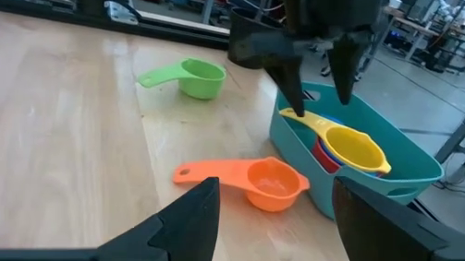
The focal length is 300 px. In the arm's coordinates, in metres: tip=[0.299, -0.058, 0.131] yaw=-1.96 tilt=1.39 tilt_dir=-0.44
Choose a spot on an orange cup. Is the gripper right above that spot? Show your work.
Orange cup: at (268, 183)
Spot straight below the gripper: below the image
Error right in the image: about 0.053 m
Error up in the image: about 0.170 m
Image right, in the arm's axes = (cos(yaw), sin(yaw)) = (cos(-1.96), sin(-1.96)) = (-0.379, -0.925)
Image up, in the arm's axes = (-sin(yaw), cos(yaw)) = (0.925, -0.379)
Move = error right * image right + error up * image up = 0.053 * (-0.379, -0.925) + 0.170 * (0.925, -0.379) = (0.137, -0.113) m
New position = tip + move = (0.299, -0.058) + (0.137, -0.113) = (0.436, -0.171) m
Length of the move = sqrt(0.137^2 + (-0.113)^2) = 0.178 m
Lined up (within 0.02 m)? 0.178 >= 0.02, so no
